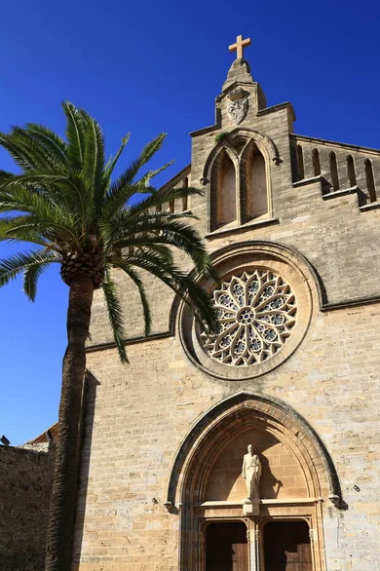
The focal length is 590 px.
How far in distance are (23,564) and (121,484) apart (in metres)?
3.32

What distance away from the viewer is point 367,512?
37.4 ft

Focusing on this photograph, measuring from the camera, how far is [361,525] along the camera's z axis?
1135cm

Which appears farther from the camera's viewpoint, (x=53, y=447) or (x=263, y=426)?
(x=53, y=447)

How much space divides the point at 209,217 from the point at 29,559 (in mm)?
10130

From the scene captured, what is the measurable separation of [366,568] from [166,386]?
6.16 metres

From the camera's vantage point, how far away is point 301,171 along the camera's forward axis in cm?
1592

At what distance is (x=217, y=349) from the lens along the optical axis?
15.0 metres

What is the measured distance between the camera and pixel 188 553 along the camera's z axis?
13006 millimetres

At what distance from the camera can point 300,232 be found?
14.8 meters

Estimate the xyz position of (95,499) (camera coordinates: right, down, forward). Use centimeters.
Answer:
(-231, 526, 1442)

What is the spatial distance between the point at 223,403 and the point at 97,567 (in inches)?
188

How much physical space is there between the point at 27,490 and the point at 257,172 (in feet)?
35.2

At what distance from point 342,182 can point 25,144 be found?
7.94m

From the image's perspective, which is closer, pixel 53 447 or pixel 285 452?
pixel 285 452

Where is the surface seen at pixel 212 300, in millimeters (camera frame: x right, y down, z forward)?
(608, 401, 15569)

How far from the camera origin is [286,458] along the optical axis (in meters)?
13.1

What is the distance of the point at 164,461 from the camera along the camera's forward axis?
14010 mm

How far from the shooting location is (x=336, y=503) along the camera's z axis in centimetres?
1169

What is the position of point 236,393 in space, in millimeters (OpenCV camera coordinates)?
(1096, 2550, 13885)

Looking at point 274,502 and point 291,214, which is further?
point 291,214
